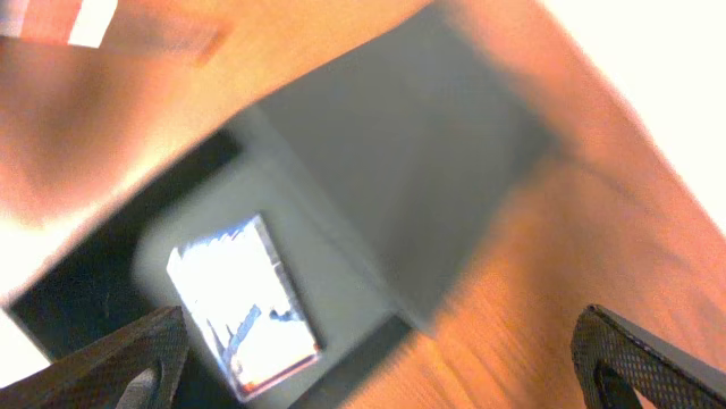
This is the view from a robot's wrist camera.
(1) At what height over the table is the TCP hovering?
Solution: I'd estimate 0.241 m.
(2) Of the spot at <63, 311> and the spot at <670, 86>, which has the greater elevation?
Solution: It's the spot at <670, 86>.
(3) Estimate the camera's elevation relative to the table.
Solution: It's 0.336 m up.
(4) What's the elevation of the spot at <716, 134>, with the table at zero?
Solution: It's 0.063 m up.
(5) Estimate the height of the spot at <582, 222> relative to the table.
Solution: Its height is 0.000 m.
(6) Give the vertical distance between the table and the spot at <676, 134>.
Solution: Its height is 0.033 m.
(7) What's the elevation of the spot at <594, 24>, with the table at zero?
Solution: Its height is 0.034 m.
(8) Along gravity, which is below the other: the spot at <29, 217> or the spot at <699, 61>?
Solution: The spot at <29, 217> is lower.
